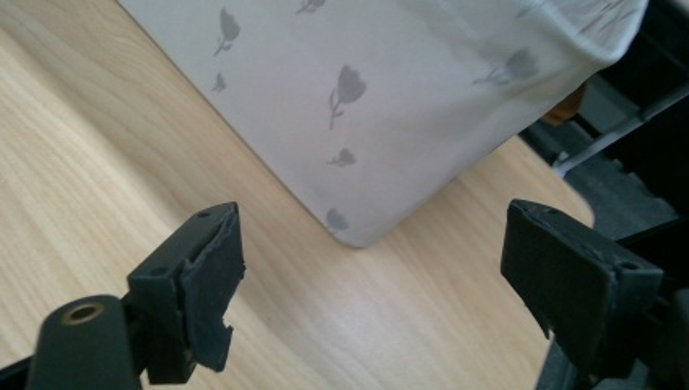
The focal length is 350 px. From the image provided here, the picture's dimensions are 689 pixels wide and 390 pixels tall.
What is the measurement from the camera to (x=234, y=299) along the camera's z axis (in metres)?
0.220

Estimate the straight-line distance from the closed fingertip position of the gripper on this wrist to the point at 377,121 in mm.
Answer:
88

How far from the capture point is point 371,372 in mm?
231

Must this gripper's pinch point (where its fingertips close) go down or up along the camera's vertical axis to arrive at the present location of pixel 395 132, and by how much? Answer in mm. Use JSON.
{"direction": "up", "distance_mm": 41}

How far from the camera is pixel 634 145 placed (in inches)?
72.71

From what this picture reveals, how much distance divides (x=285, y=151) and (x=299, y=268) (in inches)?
3.24

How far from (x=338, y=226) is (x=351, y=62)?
0.119 m

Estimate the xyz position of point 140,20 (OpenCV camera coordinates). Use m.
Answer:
(-0.165, -0.143, 0.285)

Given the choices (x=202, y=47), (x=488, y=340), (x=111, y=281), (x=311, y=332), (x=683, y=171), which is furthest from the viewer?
(x=683, y=171)

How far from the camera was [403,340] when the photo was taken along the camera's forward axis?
250mm

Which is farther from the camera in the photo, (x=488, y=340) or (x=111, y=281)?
(x=488, y=340)

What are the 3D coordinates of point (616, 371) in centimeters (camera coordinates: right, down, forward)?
(5.2, 3.3, 6.7)

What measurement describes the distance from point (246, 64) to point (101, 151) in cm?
11.2

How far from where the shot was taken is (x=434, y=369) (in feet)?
0.816

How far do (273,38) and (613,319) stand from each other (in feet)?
0.654

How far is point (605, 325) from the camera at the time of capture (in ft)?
0.211

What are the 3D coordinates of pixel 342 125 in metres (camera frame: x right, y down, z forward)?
(-0.001, -0.040, 0.202)

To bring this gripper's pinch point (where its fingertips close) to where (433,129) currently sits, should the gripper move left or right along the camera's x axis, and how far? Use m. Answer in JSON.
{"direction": "right", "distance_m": 0.035}

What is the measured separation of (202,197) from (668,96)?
1702mm

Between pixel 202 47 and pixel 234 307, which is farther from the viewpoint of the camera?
pixel 202 47

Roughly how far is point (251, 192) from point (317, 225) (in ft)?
0.180

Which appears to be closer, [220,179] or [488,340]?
[220,179]

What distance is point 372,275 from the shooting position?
0.265 metres

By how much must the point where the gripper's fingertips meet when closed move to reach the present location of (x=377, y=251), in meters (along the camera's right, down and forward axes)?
(0.018, 0.035, 0.164)

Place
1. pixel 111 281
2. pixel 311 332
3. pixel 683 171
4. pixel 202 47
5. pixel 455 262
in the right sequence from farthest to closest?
pixel 683 171, pixel 455 262, pixel 202 47, pixel 311 332, pixel 111 281

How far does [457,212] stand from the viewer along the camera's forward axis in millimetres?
329

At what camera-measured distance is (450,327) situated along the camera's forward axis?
0.884 feet
